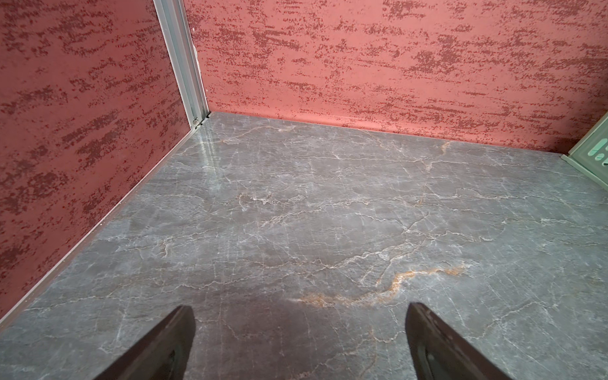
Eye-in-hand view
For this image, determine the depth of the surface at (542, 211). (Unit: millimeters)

289

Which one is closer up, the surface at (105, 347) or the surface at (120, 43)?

surface at (105, 347)

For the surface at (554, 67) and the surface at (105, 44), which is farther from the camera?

surface at (554, 67)

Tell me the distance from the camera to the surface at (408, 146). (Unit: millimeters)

380

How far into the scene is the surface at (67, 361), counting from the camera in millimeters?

154

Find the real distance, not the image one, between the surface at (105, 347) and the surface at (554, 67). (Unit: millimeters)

632

